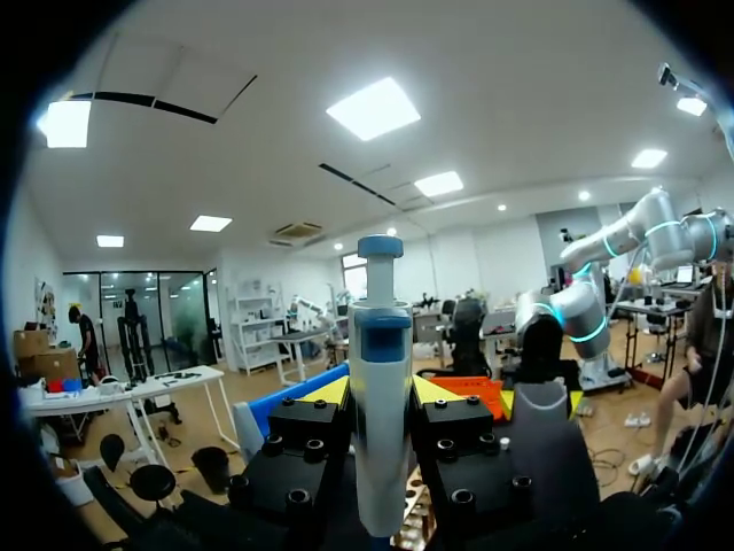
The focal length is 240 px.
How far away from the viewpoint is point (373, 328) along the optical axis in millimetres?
80

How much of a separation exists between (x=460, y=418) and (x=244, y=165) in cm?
272.8

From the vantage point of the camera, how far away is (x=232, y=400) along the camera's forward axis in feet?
8.65

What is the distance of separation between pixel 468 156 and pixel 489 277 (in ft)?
10.29

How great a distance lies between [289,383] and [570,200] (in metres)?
6.09

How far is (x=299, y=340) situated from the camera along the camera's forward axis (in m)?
3.10

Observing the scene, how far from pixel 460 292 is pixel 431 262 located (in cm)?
96.3

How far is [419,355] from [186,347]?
16.799 ft

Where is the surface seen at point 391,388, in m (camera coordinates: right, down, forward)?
(0.004, 0.035, 0.079)

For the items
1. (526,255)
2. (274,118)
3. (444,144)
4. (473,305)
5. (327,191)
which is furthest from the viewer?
(526,255)

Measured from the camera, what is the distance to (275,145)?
1841mm

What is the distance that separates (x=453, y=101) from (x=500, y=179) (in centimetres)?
198.7

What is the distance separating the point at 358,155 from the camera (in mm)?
2313

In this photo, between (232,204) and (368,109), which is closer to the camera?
(368,109)

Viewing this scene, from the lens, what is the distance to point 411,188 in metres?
3.32

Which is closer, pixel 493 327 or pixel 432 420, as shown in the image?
pixel 432 420

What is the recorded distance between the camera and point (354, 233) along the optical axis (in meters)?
4.80

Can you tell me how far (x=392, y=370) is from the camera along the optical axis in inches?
3.13

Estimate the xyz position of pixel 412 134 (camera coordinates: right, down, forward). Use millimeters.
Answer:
(322, -1501, 2043)

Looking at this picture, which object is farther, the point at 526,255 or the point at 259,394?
the point at 526,255

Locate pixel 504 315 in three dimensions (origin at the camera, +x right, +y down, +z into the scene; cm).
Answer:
(141.2, 31.0, 250.3)

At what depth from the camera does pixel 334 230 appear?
4.73m

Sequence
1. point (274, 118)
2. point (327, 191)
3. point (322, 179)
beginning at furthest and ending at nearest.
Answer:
point (327, 191) > point (322, 179) > point (274, 118)
